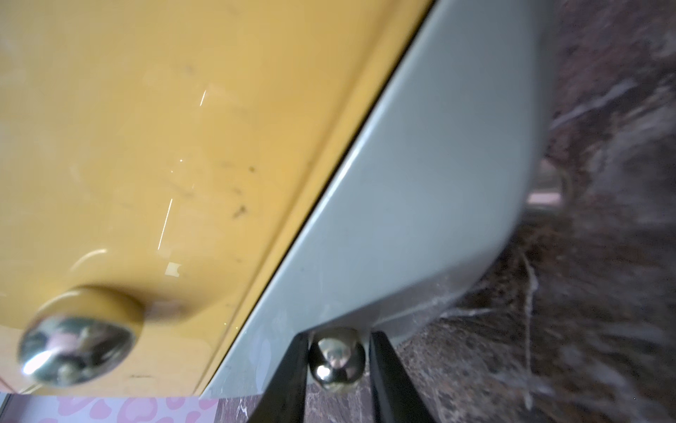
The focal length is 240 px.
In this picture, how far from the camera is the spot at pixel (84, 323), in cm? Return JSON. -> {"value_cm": 6.3}
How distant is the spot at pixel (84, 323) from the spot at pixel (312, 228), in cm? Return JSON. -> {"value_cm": 6.5}
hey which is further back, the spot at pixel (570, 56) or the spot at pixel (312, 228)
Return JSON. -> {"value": "spot at pixel (570, 56)"}
